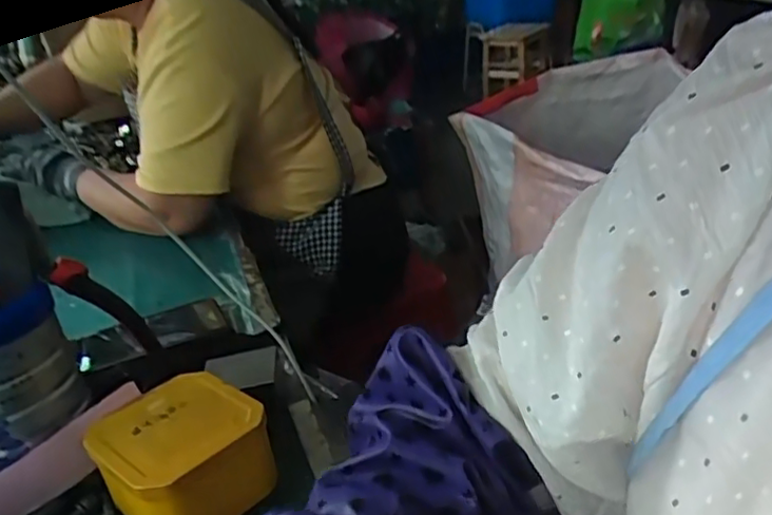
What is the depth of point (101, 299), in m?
0.49
